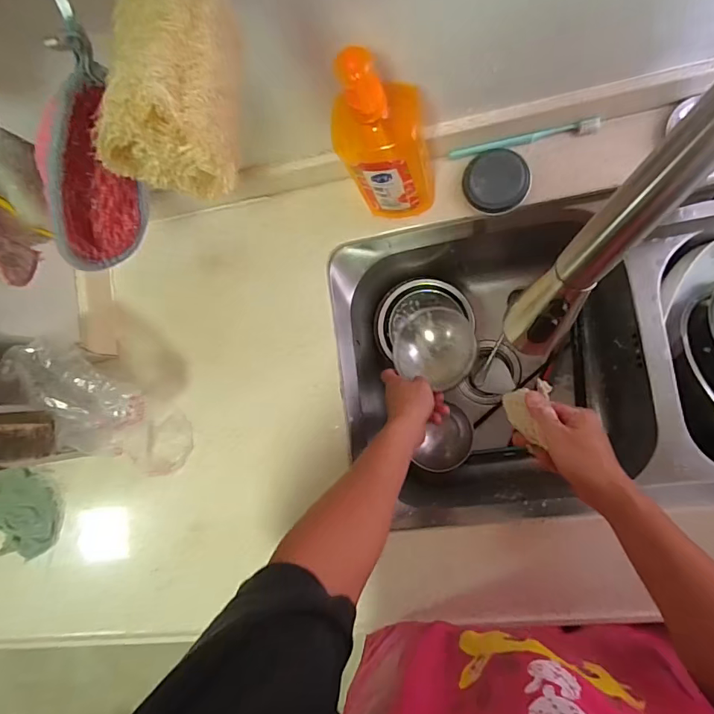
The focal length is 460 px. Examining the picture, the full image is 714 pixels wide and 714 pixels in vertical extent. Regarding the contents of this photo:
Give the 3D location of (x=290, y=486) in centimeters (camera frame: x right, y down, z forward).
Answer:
(-8.9, 17.7, 63.0)

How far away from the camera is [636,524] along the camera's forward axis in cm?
39.8

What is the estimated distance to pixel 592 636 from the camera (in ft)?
1.475

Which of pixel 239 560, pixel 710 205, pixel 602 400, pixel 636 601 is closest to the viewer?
pixel 636 601

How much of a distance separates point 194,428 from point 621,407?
2.048 feet

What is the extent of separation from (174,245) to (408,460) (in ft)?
1.498

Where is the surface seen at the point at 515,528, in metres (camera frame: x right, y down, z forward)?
(0.196, 0.211, 0.547)

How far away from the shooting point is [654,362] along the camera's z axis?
0.549m

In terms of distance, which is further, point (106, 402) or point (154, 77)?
point (106, 402)

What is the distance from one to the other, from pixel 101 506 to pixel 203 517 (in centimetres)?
16.9

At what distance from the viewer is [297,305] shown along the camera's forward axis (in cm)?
64.0

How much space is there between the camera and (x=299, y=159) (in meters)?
0.594

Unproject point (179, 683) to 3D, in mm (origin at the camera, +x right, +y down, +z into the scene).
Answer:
(-105, 196, 281)

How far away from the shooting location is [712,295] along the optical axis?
62.2cm

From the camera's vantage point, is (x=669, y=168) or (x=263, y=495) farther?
(x=263, y=495)

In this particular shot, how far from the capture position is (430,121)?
0.539 m

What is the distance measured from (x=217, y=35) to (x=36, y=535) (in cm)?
76.1

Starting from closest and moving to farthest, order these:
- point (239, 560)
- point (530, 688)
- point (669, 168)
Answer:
1. point (669, 168)
2. point (530, 688)
3. point (239, 560)

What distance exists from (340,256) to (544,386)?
12.66 inches

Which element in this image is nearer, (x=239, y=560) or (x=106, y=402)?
(x=106, y=402)

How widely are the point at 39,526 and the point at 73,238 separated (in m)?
0.581

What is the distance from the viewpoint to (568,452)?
1.483 feet

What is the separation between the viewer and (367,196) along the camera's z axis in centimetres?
55.4
